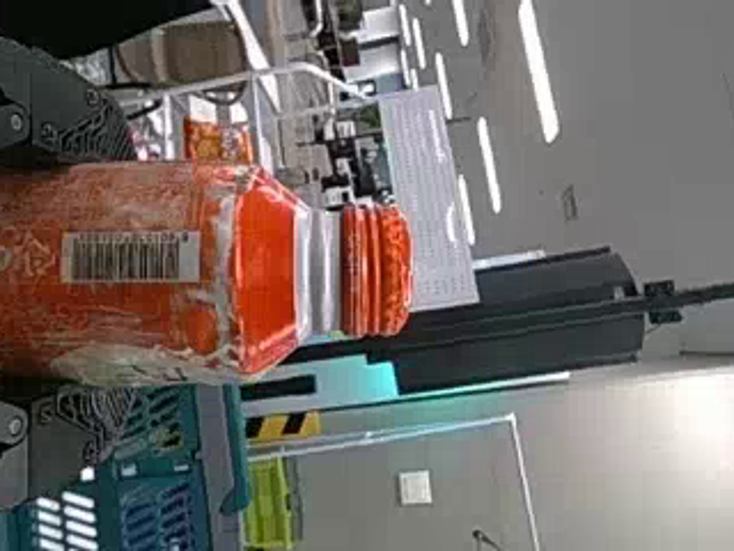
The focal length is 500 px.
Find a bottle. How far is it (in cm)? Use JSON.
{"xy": [125, 274], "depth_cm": 12.6}
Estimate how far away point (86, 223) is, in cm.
13.1
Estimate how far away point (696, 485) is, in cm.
189.0
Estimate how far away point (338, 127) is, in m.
9.05
